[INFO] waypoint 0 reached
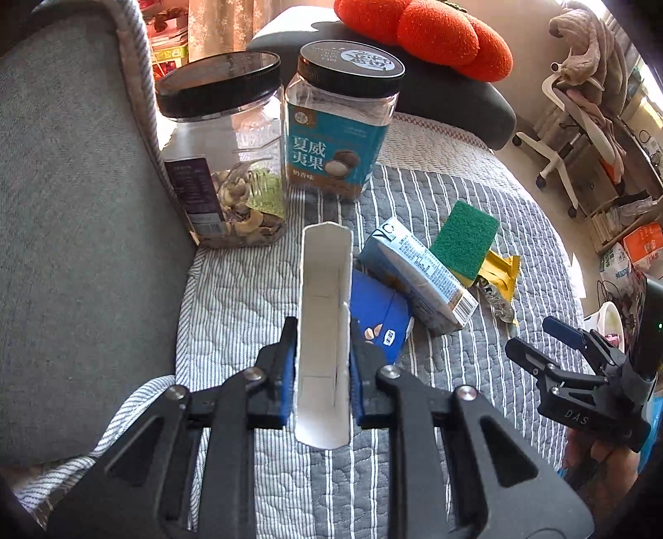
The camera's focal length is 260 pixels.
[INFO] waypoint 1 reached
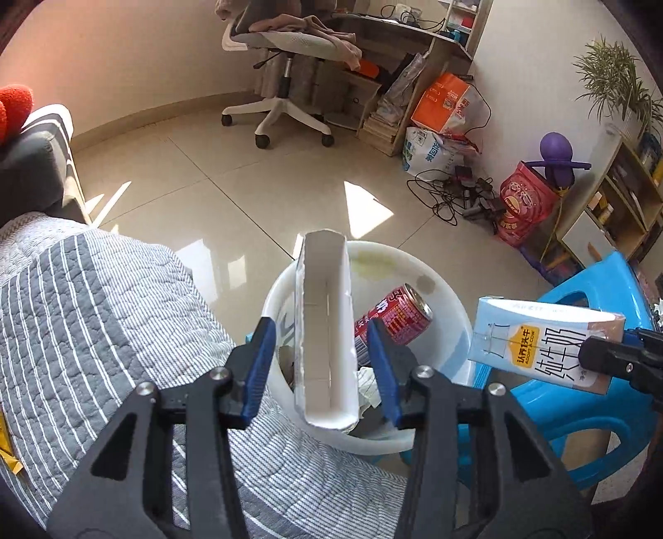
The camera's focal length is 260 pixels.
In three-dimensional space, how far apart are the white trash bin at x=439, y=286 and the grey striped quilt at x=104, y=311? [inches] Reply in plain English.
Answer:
The distance of the white trash bin at x=439, y=286 from the grey striped quilt at x=104, y=311 is about 12.7 in.
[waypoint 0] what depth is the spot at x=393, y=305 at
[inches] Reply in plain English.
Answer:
Relative to the camera, the spot at x=393, y=305 sits at a depth of 8.8 in.
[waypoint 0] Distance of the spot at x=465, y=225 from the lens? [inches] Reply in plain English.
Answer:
Seen from the camera, the spot at x=465, y=225 lies at a depth of 10.1 in.
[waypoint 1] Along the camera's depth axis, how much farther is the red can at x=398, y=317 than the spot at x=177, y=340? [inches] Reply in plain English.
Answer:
Behind the spot at x=177, y=340, at a greater camera distance, sits the red can at x=398, y=317, by 1.5 in.
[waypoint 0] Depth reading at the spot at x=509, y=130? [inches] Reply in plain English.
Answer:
In camera coordinates, the spot at x=509, y=130 has a depth of 15.3 in.
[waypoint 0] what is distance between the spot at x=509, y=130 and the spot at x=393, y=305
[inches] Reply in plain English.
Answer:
Between the spot at x=509, y=130 and the spot at x=393, y=305, the distance is 20.0 in.
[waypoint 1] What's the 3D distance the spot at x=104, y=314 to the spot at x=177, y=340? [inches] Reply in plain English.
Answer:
The estimated distance from the spot at x=177, y=340 to the spot at x=104, y=314 is 3.3 in.
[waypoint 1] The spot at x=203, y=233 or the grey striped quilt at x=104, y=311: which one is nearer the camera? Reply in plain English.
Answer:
Comparing the spot at x=203, y=233 with the grey striped quilt at x=104, y=311, the nearer to the camera is the grey striped quilt at x=104, y=311.
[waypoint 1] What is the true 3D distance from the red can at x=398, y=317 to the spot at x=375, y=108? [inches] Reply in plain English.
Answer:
Straight-line distance, the red can at x=398, y=317 to the spot at x=375, y=108: 53.0 in.
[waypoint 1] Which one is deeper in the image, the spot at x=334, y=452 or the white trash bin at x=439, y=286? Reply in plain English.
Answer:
Given the white trash bin at x=439, y=286 and the spot at x=334, y=452, the farther one from the lens is the white trash bin at x=439, y=286.
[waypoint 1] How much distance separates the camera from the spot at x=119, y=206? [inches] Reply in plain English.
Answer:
From the lens, the spot at x=119, y=206 is about 26.6 in away.
